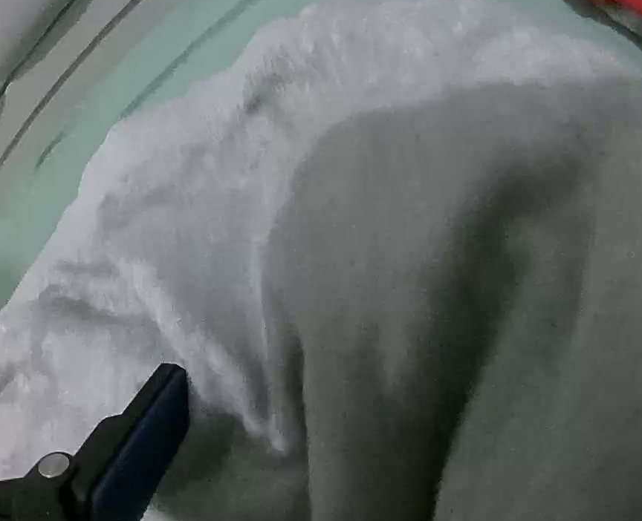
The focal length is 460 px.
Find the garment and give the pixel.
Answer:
(513,347)

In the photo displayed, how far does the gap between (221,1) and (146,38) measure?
4.13 inches

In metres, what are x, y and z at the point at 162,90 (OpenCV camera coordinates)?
(-0.119, -0.122, 0.301)

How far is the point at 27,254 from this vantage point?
1.135ft

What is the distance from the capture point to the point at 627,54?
0.421 feet

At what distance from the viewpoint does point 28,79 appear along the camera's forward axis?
15.20 inches

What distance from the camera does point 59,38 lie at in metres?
0.362

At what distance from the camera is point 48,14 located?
331 mm

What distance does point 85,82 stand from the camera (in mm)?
412

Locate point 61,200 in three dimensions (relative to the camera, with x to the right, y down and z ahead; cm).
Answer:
(-22.0, -4.8, 33.5)

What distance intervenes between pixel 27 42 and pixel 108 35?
0.090 meters

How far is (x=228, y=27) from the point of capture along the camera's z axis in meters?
0.290

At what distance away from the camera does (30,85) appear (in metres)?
0.393
